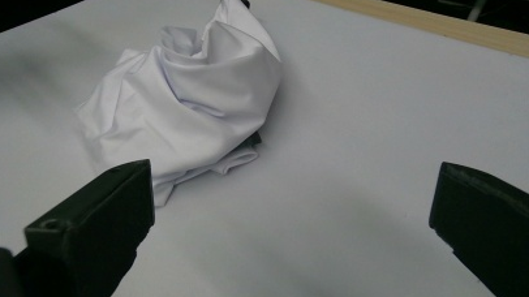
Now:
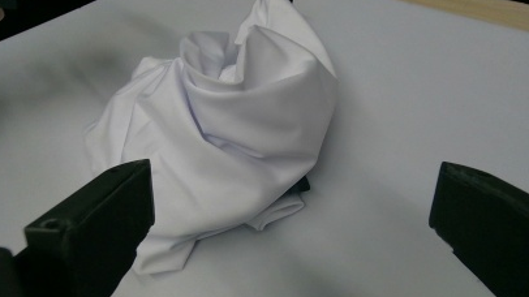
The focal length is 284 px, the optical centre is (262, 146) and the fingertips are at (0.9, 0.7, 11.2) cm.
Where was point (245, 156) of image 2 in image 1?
[210, 116]
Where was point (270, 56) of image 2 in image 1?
[228, 42]
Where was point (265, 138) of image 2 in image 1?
[225, 100]
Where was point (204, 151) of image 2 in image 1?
[179, 111]
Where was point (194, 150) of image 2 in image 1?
[171, 111]
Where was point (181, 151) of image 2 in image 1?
[161, 113]
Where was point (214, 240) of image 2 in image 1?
[188, 184]
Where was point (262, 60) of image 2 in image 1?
[222, 45]
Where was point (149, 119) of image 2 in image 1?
[134, 91]
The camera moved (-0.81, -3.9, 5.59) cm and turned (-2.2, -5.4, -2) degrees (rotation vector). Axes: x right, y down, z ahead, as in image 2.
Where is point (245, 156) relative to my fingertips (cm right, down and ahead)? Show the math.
In image 1: (210, 116)
Lens distortion: small
With the camera's turn undone = (210, 116) rotated by (2.2, 5.4, 2) degrees = (238, 104)
Shift in y = 104 − 156 = -52 px
Pixels from centre = 104 − 146 = -42 px
Depth = (focal length × move down − pixels from centre × move ahead) / shift = (284 × (-3.9) − (-42) × 5.59) / (-52) = (-1107.6 − (-234.78)) / (-52) = -872.82 / (-52) = 16.8 cm
Right of the camera = (x − centre x) × depth / focal length = (245 − 262) × 16.8 / 284 = -1.0 cm
Down from the camera = (y − centre y) × depth / focal length = (156 − 146) × 16.8 / 284 = 0.6 cm
From the fingertips = (right, down, depth) − fingertips = (-1.0, 0.6, 16.8) − (0.9, 0.7, 11.2) = (-1.9, -0.1, 5.6) cm
Between the fingers? no
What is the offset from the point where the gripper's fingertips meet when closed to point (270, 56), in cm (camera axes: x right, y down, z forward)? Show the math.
In image 1: (228, 42)
Lens distortion: small
With the camera's turn undone = (228, 42) rotated by (2.2, 5.4, 2) degrees = (258, 29)
Shift in y = 29 − 56 = -27 px
Pixels from centre = 29 − 146 = -117 px
Depth = (focal length × move down − pixels from centre × move ahead) / shift = (284 × (-3.9) − (-117) × 5.59) / (-27) = (-1107.6 − (-654.03)) / (-27) = -453.57 / (-27) = 16.8 cm
Right of the camera = (x − centre x) × depth / focal length = (270 − 262) × 16.8 / 284 = 0.5 cm
Down from the camera = (y − centre y) × depth / focal length = (56 − 146) × 16.8 / 284 = -5.3 cm
From the fingertips = (right, down, depth) − fingertips = (0.5, -5.3, 16.8) − (0.9, 0.7, 11.2) = (-0.4, -6.0, 5.6) cm
Between the fingers? no
